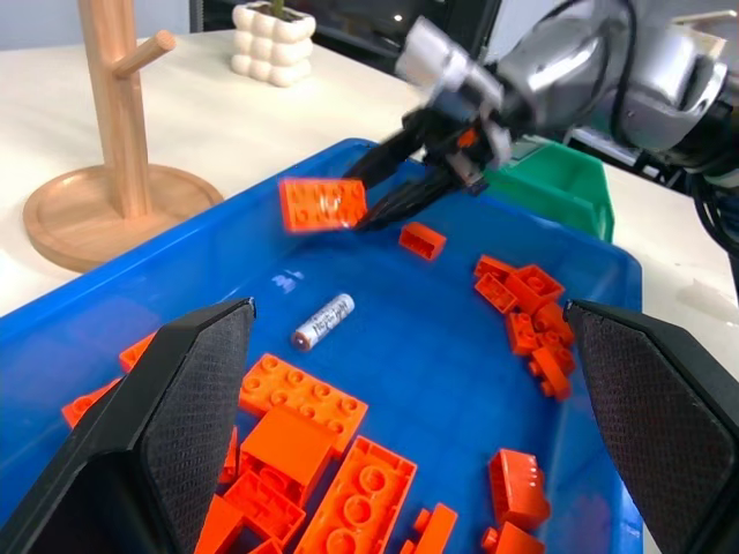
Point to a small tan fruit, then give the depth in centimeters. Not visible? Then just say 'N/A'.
N/A
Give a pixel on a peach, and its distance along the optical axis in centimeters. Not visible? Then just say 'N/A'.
N/A
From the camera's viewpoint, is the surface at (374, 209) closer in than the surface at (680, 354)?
no
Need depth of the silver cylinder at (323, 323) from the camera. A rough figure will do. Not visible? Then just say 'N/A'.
26 centimeters
